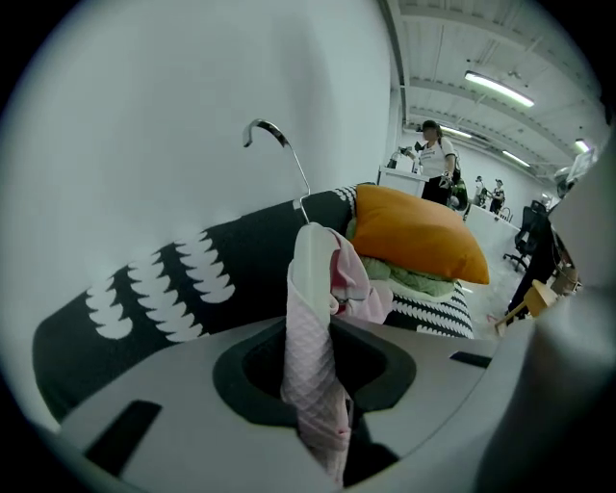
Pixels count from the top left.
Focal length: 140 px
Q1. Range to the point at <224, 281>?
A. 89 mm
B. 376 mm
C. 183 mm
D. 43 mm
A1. C

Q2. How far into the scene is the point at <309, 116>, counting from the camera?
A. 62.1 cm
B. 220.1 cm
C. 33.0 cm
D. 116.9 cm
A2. C

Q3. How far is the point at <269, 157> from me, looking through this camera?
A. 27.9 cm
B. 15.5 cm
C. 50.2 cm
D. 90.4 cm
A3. A

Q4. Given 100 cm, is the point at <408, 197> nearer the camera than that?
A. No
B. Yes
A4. B

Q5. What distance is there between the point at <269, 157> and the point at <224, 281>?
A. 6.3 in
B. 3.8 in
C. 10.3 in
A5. C

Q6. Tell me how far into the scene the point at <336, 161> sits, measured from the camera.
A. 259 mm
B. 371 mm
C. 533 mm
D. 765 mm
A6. C

